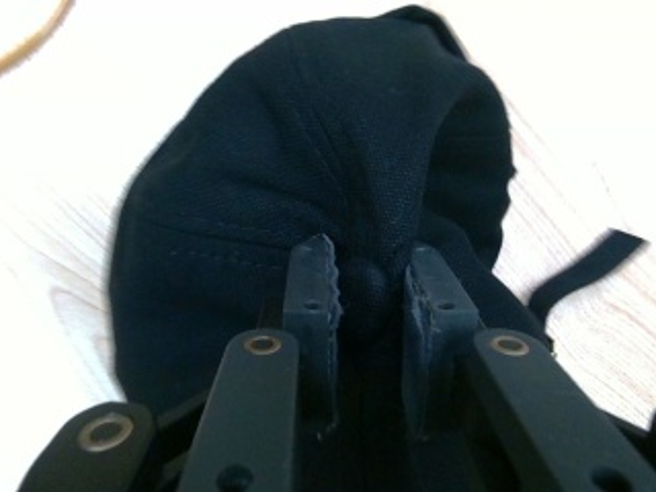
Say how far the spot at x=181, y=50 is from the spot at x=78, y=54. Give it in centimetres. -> 4.7 cm
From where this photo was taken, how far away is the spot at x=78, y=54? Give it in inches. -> 8.0 in
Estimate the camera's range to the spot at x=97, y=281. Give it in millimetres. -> 195 mm
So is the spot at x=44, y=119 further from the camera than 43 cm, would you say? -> No
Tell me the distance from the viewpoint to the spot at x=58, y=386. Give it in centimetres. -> 18.9 cm
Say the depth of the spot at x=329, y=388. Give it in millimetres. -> 78 mm
